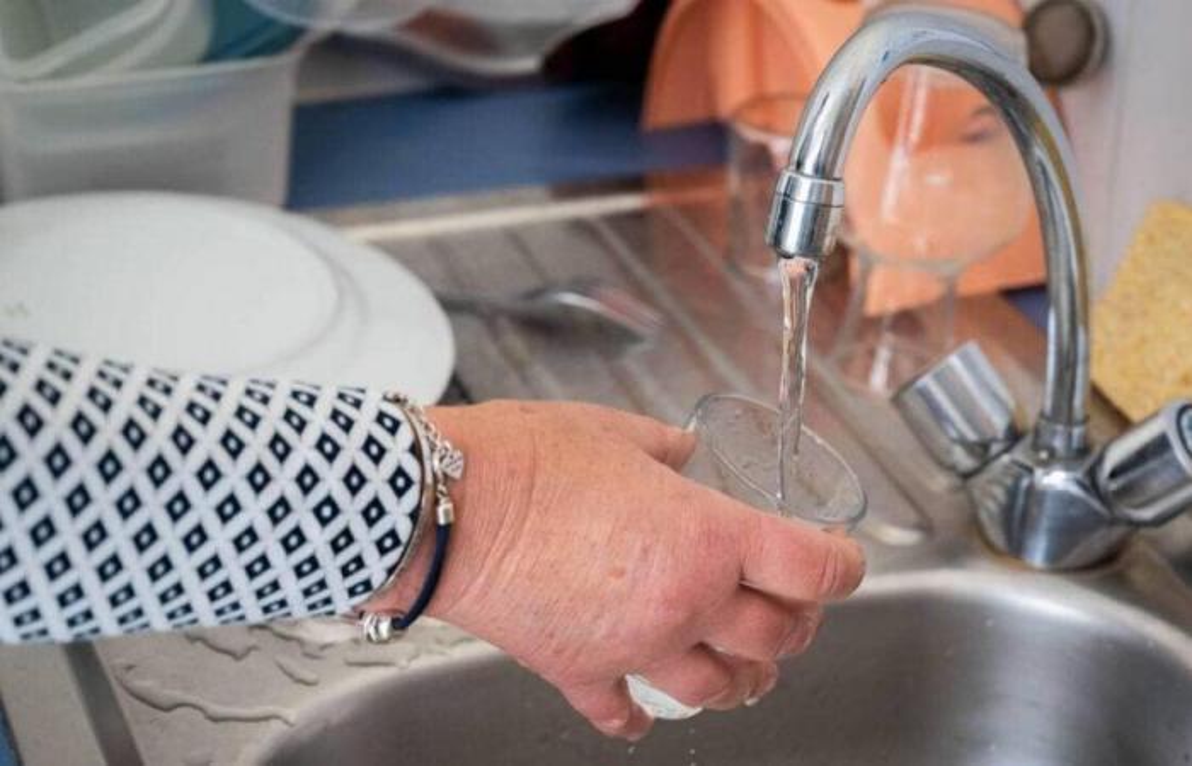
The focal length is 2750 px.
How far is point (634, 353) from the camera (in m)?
1.139
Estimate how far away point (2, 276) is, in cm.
101.7
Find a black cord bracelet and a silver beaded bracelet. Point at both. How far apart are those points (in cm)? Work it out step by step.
Black cord bracelet: at (429, 579), depth ≈ 79.5 cm
Silver beaded bracelet: at (433, 503), depth ≈ 78.6 cm
Difference across the image ≈ 2.3 cm
Depth difference = 79.5 - 78.6 = 0.9 cm
Straight-line distance = sqrt(difference across the image^2 + depth difference^2) = sqrt(2.3^2 + 0.9^2) = 2.5 cm
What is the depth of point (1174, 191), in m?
1.088
